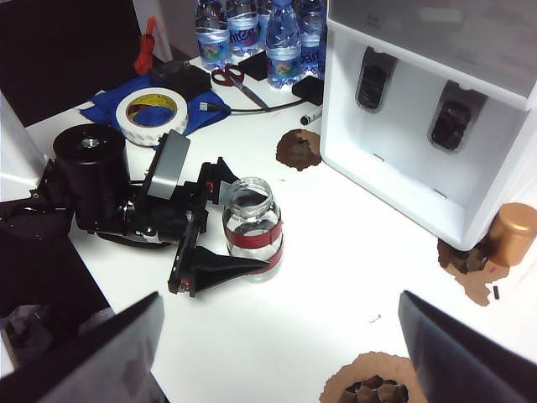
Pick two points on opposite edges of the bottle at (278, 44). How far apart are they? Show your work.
Actual span ≈ 6.4 cm
Edges: (266, 44), (300, 44)
Apparent span = 300 - 266 = 34 px
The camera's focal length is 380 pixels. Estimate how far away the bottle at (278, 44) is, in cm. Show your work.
Depth = focal length × actual span / apparent span = 380 × 6.4 / 34 = 71.5 cm
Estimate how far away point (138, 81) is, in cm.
76.5
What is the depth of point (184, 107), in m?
0.646
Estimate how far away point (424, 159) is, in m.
0.500
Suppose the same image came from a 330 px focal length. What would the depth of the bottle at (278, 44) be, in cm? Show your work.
Depth = focal length × actual span / apparent span = 330 × 6.4 / 34 = 62.1 cm
